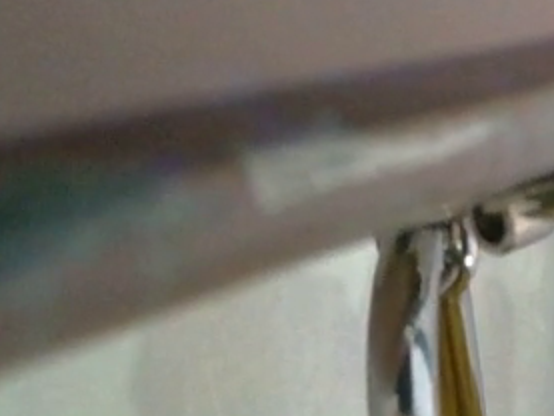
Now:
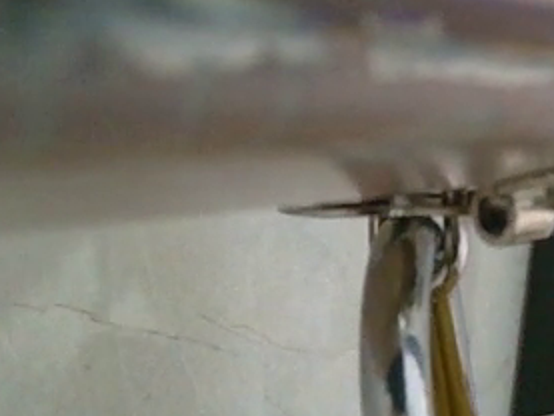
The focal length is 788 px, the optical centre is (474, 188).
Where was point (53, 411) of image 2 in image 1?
out of view
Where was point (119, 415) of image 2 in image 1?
out of view
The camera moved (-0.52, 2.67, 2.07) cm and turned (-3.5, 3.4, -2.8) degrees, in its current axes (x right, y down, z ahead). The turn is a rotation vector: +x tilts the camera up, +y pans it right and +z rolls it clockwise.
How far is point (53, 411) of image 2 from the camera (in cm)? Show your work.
Match in image 1: out of view, so can't triangulate
Depth by eye ≈ 16.0 cm
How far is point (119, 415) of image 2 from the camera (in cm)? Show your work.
Match in image 1: out of view, so can't triangulate
Depth by eye ≈ 17.7 cm
